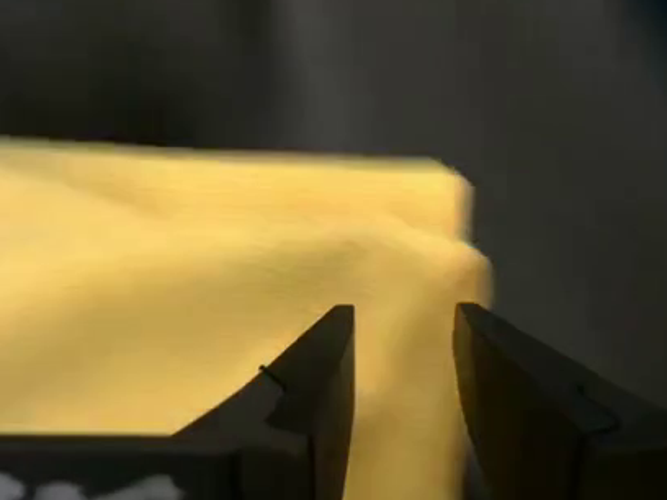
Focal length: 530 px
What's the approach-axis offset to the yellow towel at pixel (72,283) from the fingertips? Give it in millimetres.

26 millimetres

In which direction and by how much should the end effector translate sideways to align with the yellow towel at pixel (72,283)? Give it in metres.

Left: 0.083 metres

